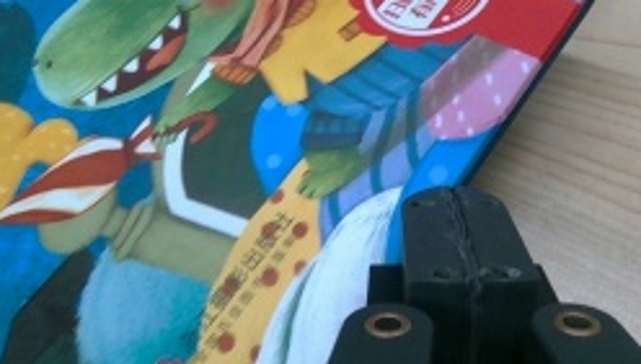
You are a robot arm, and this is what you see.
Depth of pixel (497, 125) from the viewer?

That's 101 mm.

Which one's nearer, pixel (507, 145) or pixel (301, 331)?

Pixel (301, 331), by the look of it.

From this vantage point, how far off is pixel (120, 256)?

About 103 mm from the camera.

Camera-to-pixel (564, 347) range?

It's roughly 61 mm from the lens.

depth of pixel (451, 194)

It's about 93 mm away.

